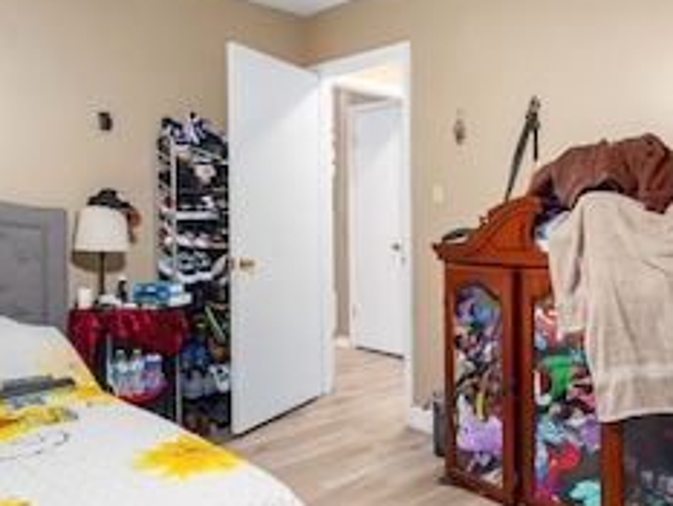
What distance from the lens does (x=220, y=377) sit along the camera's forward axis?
3.48m

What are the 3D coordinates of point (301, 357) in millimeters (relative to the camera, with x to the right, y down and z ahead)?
(-125, 600, 3742)

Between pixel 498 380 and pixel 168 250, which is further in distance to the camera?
pixel 168 250

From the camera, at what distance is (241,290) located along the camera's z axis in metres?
3.32

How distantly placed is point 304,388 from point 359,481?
1.07 metres

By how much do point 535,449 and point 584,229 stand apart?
0.91m

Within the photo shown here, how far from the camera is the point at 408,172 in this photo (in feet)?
10.9

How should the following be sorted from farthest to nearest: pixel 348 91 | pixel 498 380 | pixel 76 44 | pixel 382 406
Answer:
pixel 348 91 → pixel 382 406 → pixel 76 44 → pixel 498 380

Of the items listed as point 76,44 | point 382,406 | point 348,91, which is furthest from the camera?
point 348,91

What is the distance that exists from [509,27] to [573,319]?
149 cm

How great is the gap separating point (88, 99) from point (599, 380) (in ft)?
8.73

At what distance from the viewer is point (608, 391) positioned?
1881mm

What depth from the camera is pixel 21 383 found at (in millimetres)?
2470

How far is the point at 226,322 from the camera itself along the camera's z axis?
349 centimetres

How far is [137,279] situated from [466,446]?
187 centimetres

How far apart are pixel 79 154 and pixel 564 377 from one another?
246 cm

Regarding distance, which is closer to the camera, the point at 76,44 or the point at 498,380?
the point at 498,380

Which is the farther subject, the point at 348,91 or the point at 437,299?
the point at 348,91

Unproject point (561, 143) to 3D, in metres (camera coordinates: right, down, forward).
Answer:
(1.03, -0.49, 2.54)

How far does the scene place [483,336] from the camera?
8.15ft

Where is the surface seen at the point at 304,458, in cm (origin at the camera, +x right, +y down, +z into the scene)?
(-9, 97, 306)

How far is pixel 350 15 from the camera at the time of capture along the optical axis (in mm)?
3580

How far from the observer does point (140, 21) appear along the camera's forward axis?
10.9 feet
